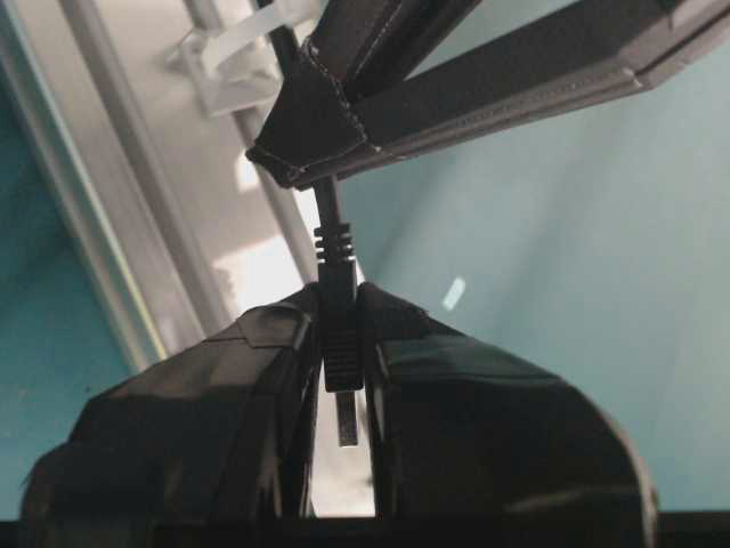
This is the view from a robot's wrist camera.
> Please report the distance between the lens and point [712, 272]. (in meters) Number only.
0.325
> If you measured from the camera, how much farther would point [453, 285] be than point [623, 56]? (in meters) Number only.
0.158
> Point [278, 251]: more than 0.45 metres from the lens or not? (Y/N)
N.
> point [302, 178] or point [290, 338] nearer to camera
point [290, 338]
